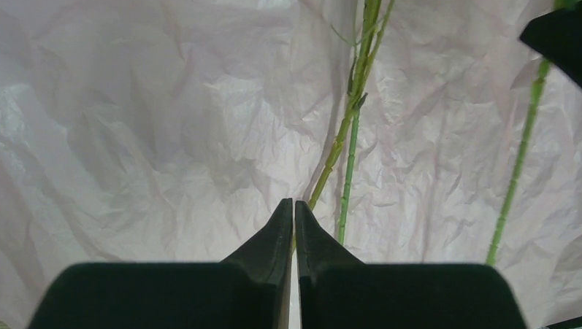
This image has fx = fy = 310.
farther of point (x=383, y=228) and point (x=176, y=5): point (x=383, y=228)
distance camera to point (x=9, y=175) (metres): 0.197
farther from viewpoint point (x=420, y=36) vs point (x=47, y=144): point (x=420, y=36)
